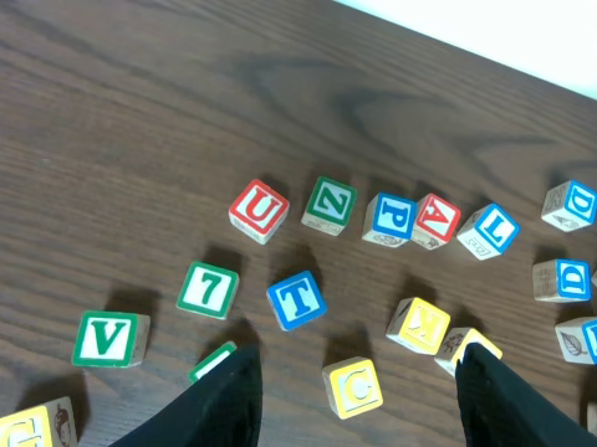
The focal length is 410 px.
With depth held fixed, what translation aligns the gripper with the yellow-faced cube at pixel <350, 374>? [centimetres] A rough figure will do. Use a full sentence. Lining the jaws up with the yellow-faced cube at pixel <350, 374> requires a translation of 0 centimeters to the left and 13 centimeters down.
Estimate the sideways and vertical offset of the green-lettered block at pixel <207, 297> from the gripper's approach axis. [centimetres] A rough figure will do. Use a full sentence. The sideways and vertical offset from the gripper's axis to the green-lettered block at pixel <207, 297> is 9 centimeters to the left and 8 centimeters down.
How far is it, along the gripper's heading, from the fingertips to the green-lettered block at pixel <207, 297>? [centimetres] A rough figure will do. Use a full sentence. Along where the gripper points, the separation between its tips and the green-lettered block at pixel <207, 297> is 13 centimeters.
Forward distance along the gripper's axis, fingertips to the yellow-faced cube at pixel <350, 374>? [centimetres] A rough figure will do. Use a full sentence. The approach depth from the fingertips to the yellow-faced cube at pixel <350, 374> is about 12 centimeters.
